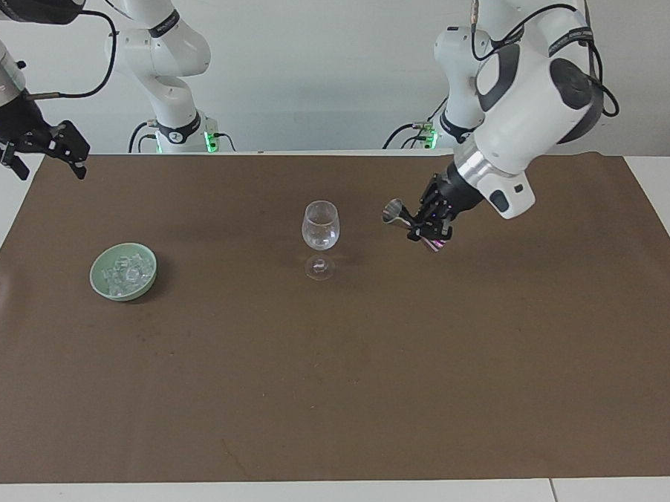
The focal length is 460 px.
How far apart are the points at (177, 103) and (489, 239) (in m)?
0.87
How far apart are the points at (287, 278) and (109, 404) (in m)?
0.42
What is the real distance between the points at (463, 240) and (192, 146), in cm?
79.9
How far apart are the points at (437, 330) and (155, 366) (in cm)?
57.3
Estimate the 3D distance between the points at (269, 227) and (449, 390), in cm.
54.1
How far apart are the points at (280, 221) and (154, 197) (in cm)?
32.9
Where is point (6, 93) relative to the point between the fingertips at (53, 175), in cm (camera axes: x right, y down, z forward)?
3.7, -7.9, -16.4
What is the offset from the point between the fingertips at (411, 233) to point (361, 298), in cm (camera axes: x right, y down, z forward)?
-7.6, 13.7, 17.4
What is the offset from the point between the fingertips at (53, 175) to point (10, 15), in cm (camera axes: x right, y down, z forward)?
5.3, -16.6, -18.1
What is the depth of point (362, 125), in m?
1.96
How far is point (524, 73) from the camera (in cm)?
58.1
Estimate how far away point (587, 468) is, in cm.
80.1
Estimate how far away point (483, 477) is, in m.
0.79
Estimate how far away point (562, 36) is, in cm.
70.0
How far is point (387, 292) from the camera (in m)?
1.00
